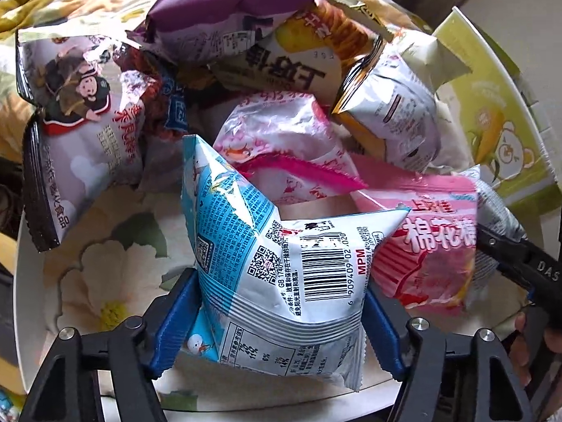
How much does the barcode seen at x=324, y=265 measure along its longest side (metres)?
0.025
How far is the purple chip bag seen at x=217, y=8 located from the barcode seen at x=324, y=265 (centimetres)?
14.6
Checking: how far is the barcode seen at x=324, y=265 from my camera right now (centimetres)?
9.0
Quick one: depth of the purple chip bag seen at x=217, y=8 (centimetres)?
10.8
